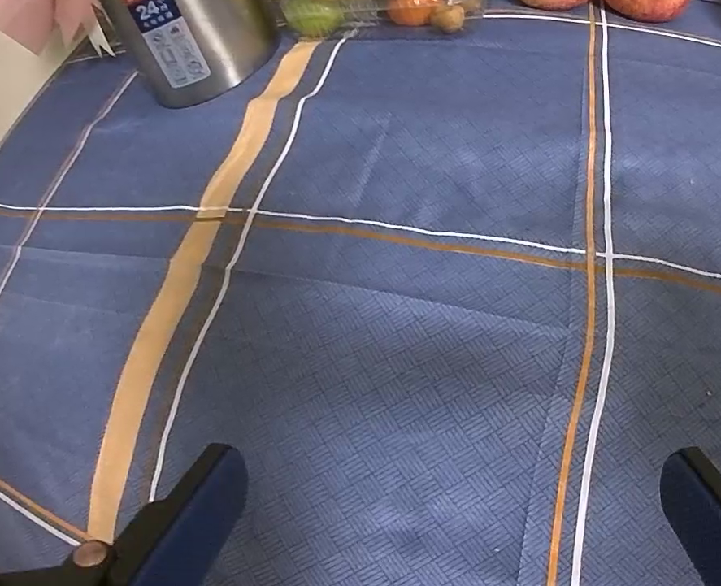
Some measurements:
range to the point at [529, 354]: 21.3 cm
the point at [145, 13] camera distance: 30.1 cm
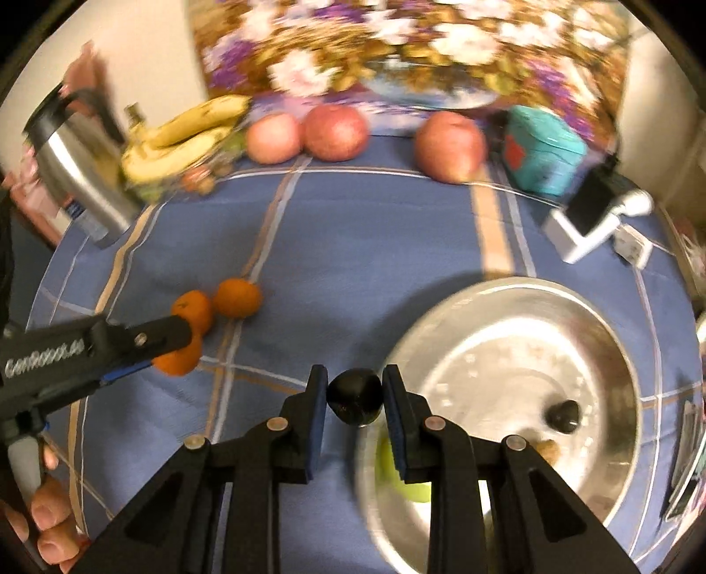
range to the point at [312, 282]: 21.7 cm
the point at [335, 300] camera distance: 20.8 cm
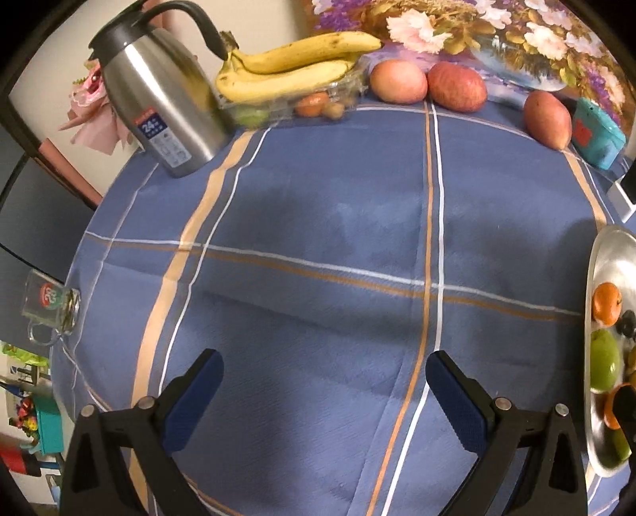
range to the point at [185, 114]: 21.0 cm
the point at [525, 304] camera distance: 13.0 cm
